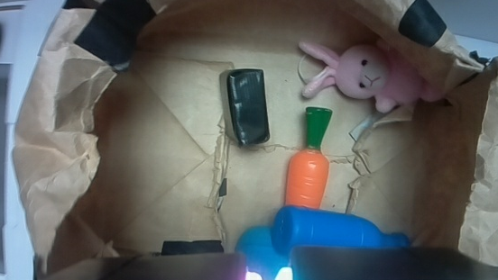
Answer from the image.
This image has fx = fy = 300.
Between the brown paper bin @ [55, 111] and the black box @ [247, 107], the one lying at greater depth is the black box.
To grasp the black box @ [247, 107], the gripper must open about 26 millimeters.
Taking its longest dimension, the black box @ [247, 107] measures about 54 millimeters.
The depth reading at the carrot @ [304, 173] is 223 millimeters.
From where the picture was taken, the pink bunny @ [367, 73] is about 213 millimeters away.
